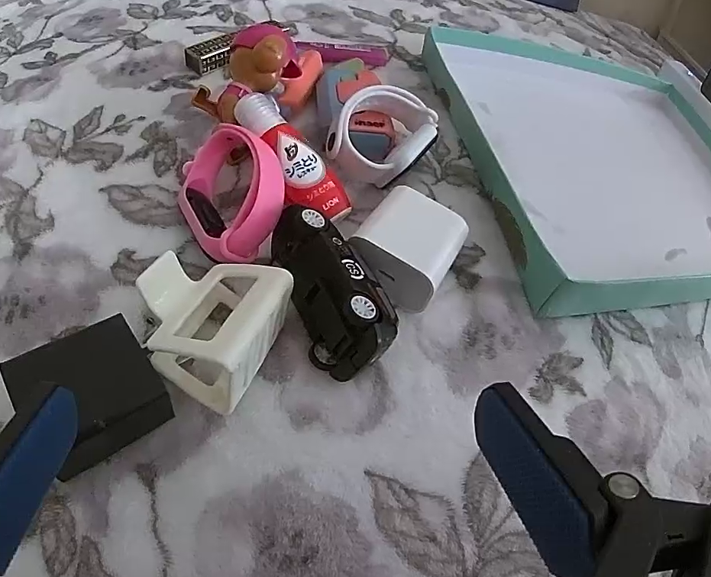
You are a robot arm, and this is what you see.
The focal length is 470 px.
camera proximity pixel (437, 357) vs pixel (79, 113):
pixel (437, 357)
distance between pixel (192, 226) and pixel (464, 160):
17.0 cm
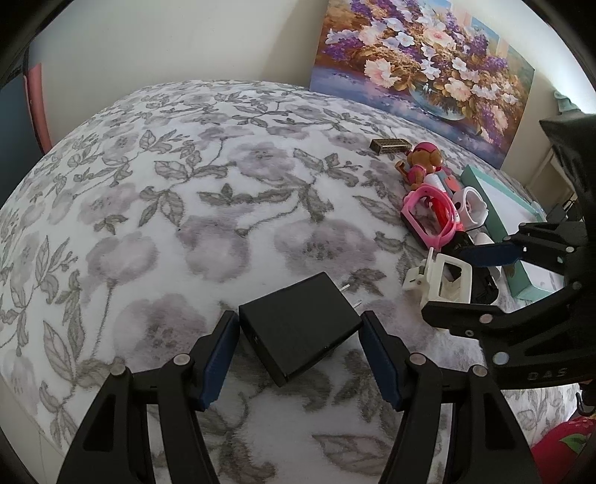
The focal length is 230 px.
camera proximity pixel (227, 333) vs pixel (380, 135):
pixel (227, 333)
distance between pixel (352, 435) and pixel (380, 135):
39.4 cm
